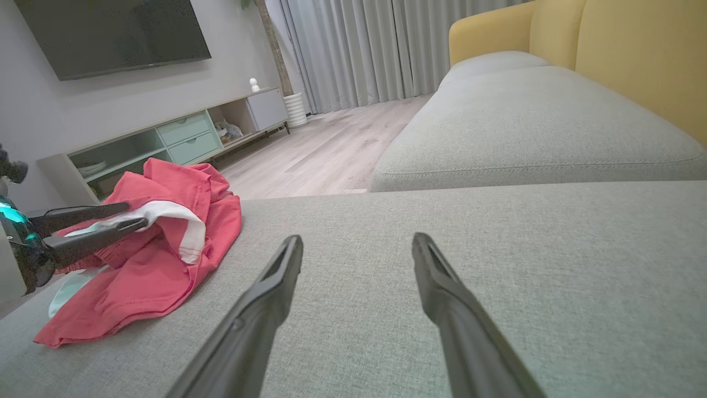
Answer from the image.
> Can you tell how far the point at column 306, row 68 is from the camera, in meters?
3.662 m.
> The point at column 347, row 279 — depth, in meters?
0.221 m.
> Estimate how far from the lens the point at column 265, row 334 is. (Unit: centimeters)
7.3 cm.
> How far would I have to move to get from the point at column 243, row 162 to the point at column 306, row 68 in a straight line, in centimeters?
204.7 cm.
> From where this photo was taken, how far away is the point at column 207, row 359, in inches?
2.3 in.
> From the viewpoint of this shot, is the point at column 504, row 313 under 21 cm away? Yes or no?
Yes.
